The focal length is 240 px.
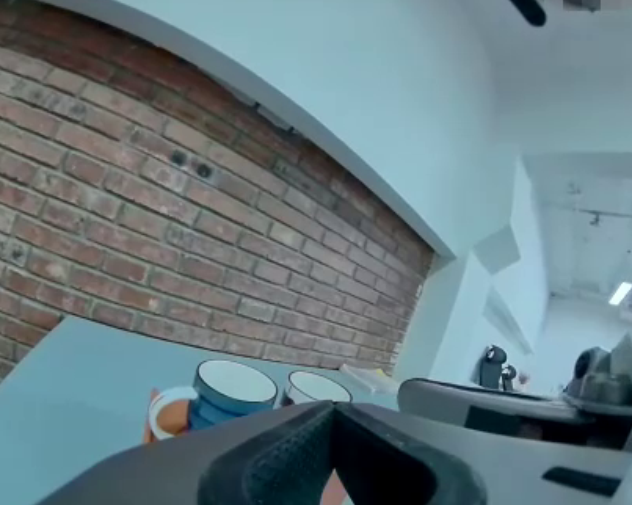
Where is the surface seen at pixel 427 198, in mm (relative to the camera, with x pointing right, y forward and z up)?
(409, 833, 210)

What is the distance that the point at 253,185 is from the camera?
629 millimetres

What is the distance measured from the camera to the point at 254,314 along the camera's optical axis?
0.65 metres

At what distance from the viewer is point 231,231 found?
604 millimetres

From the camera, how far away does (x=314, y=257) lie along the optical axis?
0.75 metres

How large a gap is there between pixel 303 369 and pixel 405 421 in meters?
0.72

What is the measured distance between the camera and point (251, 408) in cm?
15.4

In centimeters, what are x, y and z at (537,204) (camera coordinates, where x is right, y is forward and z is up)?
(249.3, 211.0, 64.5)

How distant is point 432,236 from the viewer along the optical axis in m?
0.93

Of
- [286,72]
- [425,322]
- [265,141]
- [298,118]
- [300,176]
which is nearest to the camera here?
[286,72]

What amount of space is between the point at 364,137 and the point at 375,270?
0.48 m

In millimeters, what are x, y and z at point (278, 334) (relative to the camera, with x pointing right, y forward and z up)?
(-117, 689, -249)

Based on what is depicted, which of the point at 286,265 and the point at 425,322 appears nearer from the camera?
the point at 286,265

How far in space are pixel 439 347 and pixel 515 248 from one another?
0.66 m

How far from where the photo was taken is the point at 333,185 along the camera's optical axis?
76.9 cm

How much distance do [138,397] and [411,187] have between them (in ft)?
2.96

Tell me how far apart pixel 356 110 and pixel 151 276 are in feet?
2.25

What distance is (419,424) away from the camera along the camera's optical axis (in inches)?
2.82

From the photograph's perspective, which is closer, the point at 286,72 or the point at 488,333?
the point at 286,72

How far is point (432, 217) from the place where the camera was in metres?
0.86

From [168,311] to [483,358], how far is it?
2.45 m

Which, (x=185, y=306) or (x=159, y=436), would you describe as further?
(x=185, y=306)

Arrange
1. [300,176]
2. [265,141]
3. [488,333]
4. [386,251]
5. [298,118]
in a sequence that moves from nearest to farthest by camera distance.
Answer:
[298,118] → [265,141] → [300,176] → [386,251] → [488,333]
